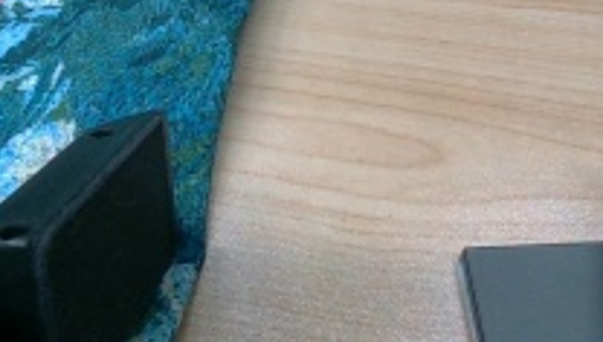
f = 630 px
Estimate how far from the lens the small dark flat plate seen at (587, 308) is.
9.5 cm.
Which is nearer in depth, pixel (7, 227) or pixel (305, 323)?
Pixel (7, 227).
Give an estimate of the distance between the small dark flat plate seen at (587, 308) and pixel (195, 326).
6.0 cm.
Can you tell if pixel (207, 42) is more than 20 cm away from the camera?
No.
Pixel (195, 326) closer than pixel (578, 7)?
Yes.
